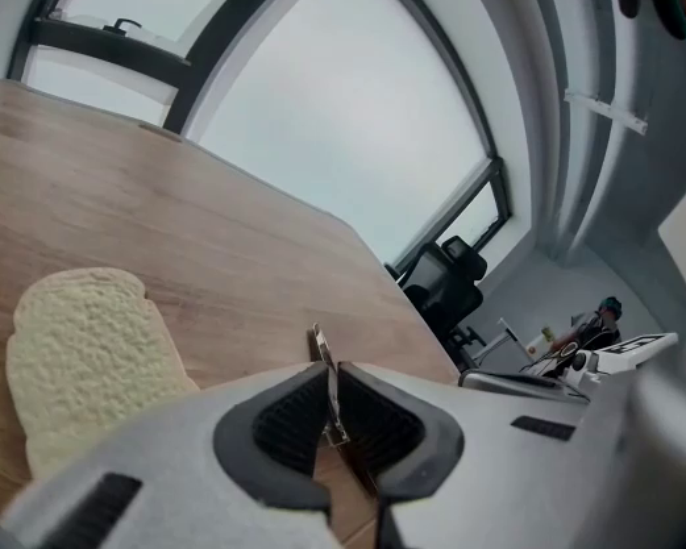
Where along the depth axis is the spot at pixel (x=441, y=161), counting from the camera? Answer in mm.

Maybe 1130 millimeters.

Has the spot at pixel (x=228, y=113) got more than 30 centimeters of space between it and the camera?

yep

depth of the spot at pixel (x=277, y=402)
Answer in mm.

It's about 65 millimeters away.

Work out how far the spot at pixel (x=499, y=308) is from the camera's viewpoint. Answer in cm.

The depth is 234 centimeters.

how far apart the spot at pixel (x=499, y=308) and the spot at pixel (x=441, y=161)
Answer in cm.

It comes to 228 centimeters.

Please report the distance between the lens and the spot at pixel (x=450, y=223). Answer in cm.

145 centimeters or so.

